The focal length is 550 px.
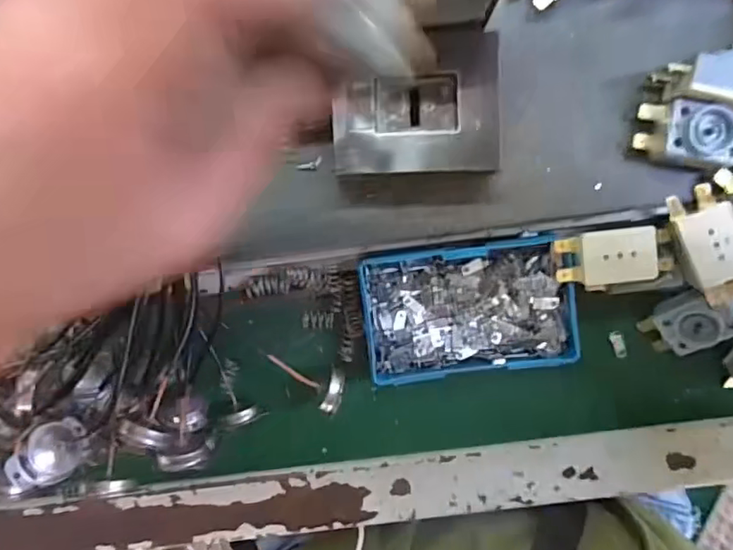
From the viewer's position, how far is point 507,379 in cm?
34.4

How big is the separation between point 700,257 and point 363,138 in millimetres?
180

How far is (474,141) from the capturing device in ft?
0.88

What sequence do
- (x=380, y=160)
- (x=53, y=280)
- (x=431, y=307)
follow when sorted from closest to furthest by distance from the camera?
(x=53, y=280), (x=380, y=160), (x=431, y=307)

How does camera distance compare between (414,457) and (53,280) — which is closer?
(53,280)

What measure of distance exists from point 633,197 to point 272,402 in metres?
0.23

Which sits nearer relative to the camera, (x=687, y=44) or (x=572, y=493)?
(x=687, y=44)

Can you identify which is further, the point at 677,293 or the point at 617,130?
the point at 677,293

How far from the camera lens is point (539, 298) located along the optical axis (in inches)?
12.23

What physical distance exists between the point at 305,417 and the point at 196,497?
8.1 centimetres

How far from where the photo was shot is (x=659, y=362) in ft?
1.09

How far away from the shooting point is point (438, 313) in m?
0.32

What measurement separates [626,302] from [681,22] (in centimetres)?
15.1

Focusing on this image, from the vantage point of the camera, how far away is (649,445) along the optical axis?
0.33 m

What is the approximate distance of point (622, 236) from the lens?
0.29 meters

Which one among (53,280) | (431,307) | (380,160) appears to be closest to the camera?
(53,280)

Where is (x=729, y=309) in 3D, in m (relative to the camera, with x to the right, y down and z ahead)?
(0.189, 0.018, 0.291)

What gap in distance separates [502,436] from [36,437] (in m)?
0.26

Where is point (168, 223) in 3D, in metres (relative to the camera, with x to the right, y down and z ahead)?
(-0.060, -0.015, 0.167)

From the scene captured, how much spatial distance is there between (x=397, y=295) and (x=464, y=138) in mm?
97

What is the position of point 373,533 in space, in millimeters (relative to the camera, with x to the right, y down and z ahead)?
(4, 167, 358)

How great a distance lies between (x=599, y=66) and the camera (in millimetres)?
289

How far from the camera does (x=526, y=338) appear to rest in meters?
0.31
